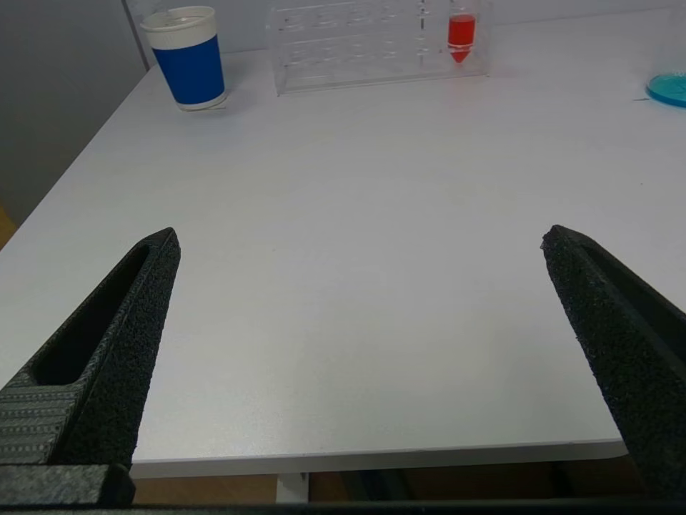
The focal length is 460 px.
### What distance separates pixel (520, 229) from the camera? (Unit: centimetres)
31.2 cm

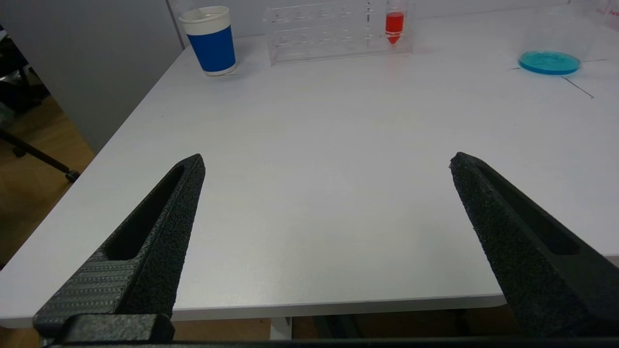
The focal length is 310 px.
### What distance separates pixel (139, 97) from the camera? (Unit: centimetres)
85.7 cm

